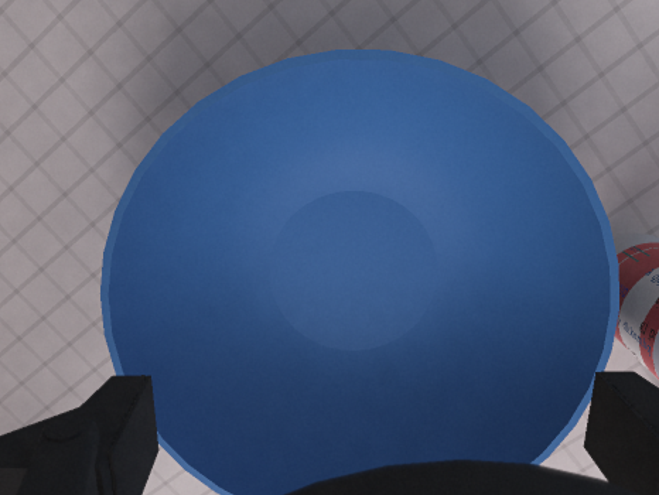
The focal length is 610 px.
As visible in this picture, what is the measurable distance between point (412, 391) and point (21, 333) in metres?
0.19

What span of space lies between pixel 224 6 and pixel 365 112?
0.07 m

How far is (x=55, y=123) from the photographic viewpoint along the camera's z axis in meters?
0.26

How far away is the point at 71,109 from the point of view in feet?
0.85

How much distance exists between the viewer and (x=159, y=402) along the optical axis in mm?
239

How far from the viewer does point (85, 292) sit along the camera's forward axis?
0.923ft

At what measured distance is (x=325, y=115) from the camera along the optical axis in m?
0.23

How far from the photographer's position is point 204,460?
242 mm

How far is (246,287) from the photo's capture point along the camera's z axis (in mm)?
272

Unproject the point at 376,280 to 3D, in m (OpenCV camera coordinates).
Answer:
(0.021, 0.015, 0.272)

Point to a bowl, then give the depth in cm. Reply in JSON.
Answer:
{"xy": [358, 275], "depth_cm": 27.1}

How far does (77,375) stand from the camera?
0.962ft

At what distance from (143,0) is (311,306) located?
5.65 inches

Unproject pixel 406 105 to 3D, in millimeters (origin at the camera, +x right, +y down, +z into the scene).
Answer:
(28, -51, 227)
